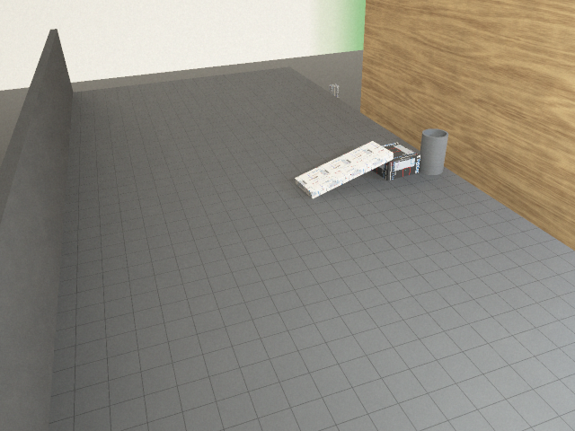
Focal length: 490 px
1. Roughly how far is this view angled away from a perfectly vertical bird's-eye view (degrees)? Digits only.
59
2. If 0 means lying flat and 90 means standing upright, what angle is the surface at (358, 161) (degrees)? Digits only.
13
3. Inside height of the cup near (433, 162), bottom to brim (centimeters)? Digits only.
7.8
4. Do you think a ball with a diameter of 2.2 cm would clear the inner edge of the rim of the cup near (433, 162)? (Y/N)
Y
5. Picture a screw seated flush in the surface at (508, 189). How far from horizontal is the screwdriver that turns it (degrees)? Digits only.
0
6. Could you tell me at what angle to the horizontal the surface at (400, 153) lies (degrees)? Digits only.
0
